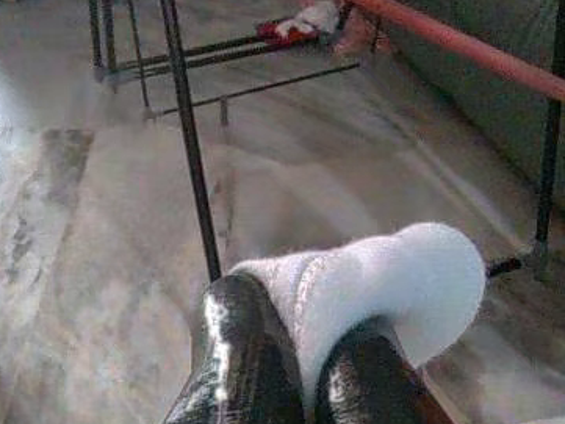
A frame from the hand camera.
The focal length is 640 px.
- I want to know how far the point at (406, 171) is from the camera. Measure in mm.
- 1189 mm
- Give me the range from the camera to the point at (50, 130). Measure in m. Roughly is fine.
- 1.22 m
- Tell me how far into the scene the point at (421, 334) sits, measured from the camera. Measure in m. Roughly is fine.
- 0.09 m
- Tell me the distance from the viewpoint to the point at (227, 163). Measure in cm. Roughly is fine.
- 117 cm
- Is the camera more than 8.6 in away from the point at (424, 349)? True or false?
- False
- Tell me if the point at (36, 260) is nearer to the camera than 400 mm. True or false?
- False
